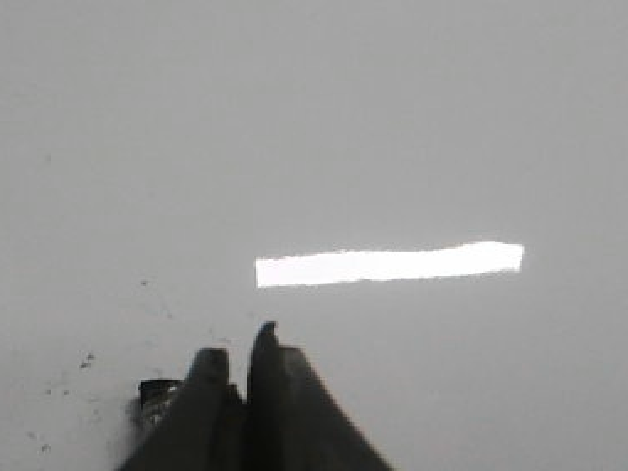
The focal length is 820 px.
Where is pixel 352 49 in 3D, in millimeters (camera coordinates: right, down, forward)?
(18, -85, 378)

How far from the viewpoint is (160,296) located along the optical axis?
1.186ft

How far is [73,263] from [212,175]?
0.073 meters

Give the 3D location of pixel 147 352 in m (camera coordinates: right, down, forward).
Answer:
(-0.073, 0.051, 0.359)

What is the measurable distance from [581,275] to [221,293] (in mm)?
164

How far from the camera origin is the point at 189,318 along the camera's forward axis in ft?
1.191

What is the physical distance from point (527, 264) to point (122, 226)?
0.603ft

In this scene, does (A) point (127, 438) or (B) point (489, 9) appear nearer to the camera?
(A) point (127, 438)

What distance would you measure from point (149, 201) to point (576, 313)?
0.653 feet

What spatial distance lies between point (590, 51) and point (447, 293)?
131mm

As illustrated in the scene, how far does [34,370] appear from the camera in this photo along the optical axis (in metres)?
0.352

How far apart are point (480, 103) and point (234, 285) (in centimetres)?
14.0

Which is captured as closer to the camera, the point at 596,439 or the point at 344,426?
the point at 344,426

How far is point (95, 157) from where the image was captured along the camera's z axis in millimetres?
359

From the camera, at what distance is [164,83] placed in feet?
1.199

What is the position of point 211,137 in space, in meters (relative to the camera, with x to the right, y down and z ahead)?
(-0.046, -0.044, 0.367)

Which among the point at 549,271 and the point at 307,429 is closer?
the point at 307,429

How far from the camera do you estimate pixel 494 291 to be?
15.01 inches

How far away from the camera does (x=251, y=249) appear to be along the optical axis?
368mm

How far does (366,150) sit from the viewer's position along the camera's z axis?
37.7 cm

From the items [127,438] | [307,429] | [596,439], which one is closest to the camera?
[307,429]

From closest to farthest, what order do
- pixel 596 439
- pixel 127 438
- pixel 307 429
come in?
pixel 307 429, pixel 127 438, pixel 596 439

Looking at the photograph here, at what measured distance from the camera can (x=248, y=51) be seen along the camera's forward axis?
0.371 meters
